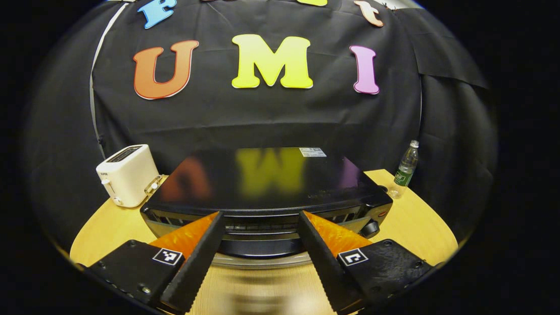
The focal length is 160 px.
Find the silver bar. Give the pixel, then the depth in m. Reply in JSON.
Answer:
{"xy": [270, 263], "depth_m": 0.191}

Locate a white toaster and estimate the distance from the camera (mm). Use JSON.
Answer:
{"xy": [129, 174], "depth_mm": 290}

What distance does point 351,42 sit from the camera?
519mm

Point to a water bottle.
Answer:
(405, 166)

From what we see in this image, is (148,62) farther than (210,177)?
Yes

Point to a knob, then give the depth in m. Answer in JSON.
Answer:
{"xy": [370, 229], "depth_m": 0.175}

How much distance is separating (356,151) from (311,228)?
2.275ft

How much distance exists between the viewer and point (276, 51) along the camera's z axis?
0.529 m

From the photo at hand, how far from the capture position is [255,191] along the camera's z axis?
175 millimetres

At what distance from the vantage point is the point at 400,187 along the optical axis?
0.390m

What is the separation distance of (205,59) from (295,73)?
0.370m

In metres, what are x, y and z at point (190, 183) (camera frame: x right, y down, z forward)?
(-0.112, 0.039, 0.180)

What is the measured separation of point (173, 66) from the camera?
0.430 metres

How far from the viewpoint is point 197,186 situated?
176 mm

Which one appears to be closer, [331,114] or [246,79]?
[246,79]

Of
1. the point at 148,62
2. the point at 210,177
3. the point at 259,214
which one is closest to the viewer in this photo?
the point at 259,214

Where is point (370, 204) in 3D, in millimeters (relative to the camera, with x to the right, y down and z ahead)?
(105, 61, 157)

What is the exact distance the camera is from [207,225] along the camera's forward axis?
113mm

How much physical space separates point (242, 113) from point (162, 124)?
0.321 meters

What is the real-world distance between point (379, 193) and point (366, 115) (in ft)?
2.011

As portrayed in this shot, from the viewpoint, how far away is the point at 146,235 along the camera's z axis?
9.02 inches
